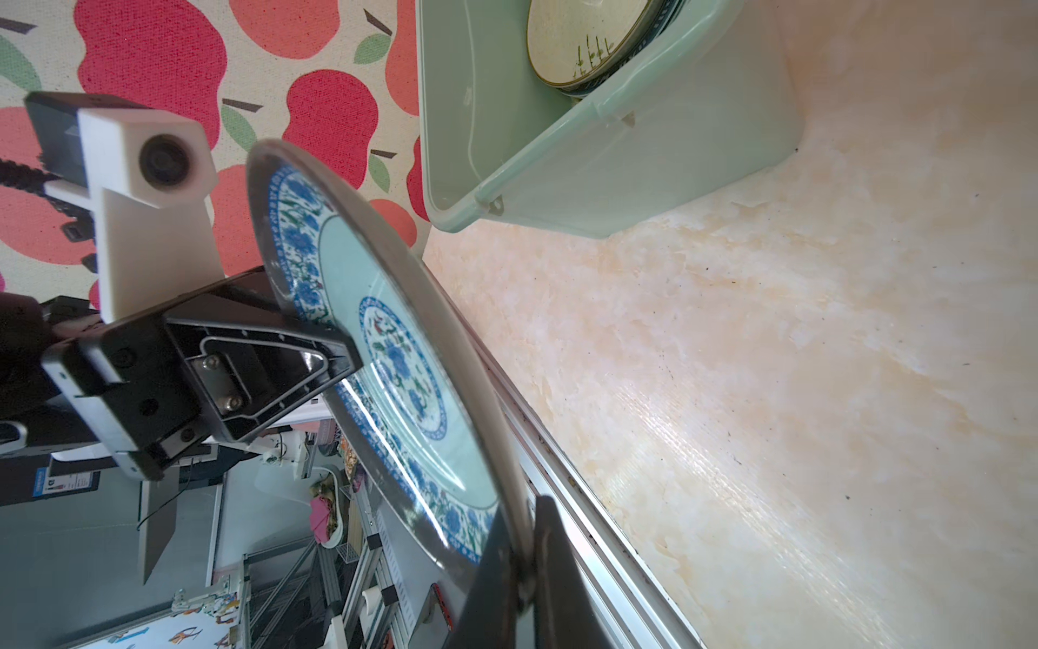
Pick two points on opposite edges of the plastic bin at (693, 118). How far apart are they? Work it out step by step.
Actual size ≈ 29.1 cm
Edges: (420, 118), (801, 118)
Size in pixels = 801 − 420 = 381 px
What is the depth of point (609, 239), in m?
0.393
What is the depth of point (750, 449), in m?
0.282
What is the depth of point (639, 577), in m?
0.346
